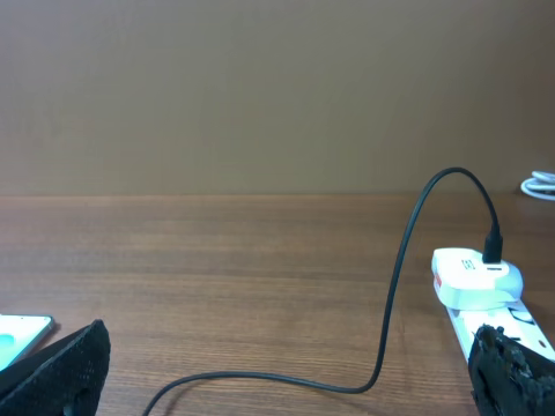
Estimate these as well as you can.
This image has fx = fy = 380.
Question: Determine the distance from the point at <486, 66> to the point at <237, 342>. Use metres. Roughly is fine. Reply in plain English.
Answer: From the point at <486, 66> to the point at <237, 342> it is 0.51 m.

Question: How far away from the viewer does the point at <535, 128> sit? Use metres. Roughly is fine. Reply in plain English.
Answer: Measured from the camera, the point at <535, 128> is 0.56 m away.

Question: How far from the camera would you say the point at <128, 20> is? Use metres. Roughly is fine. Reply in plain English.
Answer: The point at <128, 20> appears at a camera distance of 0.56 m.

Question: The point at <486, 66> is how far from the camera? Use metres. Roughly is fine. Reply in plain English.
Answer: Along the camera's viewing axis, the point at <486, 66> is 0.53 m out.

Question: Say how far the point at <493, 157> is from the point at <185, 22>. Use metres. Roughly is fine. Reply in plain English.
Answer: The direct distance between the point at <493, 157> and the point at <185, 22> works out to 0.52 m.

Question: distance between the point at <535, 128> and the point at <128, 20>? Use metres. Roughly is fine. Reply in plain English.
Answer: Straight-line distance, the point at <535, 128> to the point at <128, 20>: 0.64 m.

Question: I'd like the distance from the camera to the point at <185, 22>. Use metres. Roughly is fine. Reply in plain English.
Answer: The camera is separated from the point at <185, 22> by 0.55 m.

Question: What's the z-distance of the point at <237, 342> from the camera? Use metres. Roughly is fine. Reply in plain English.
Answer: The photo places the point at <237, 342> at a depth of 0.34 m.

